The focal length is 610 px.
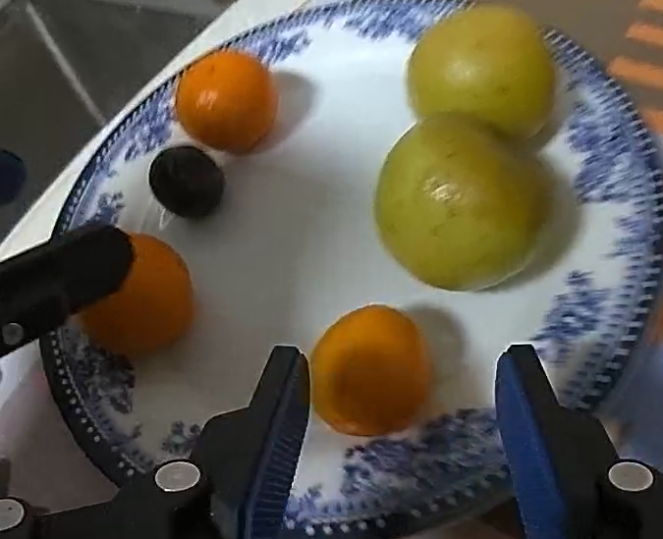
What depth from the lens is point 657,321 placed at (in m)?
0.153

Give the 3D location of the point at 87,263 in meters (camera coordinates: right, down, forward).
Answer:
(-0.055, 0.000, 0.129)

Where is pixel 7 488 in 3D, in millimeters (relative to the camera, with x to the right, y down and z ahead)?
(-117, 81, 186)

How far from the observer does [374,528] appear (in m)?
0.135

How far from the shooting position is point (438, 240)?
5.83 inches

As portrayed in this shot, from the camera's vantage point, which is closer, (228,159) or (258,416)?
(258,416)

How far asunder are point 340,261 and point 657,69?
0.467 feet

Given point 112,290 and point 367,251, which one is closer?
point 112,290

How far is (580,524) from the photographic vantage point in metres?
0.071

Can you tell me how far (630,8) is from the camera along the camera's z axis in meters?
0.219

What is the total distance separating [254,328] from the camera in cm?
18.8

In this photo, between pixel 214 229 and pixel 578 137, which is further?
pixel 214 229

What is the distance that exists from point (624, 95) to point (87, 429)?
20.4cm

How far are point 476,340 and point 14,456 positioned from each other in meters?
0.166

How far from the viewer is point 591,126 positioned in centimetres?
18.2

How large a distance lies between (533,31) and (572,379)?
0.342 feet

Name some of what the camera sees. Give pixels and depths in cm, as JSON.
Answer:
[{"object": "blue-and-white plate", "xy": [620, 153], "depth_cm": 17.2}]

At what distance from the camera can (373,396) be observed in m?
0.144
